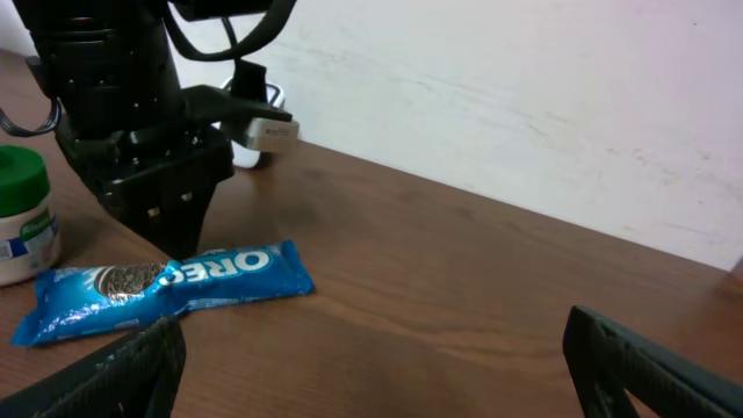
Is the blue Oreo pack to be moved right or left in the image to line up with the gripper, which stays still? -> right
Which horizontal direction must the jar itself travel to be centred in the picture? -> right
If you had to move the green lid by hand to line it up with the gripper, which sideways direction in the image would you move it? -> right
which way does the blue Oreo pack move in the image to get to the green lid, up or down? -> up
